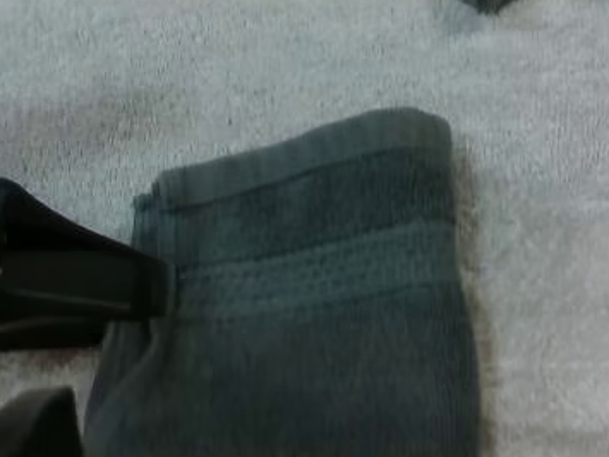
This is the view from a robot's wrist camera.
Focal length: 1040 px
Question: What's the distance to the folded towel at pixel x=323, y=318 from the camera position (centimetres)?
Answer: 42.2 centimetres

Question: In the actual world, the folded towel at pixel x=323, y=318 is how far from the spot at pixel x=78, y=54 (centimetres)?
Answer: 20.0 centimetres

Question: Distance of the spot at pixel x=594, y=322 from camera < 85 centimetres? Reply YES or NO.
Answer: YES

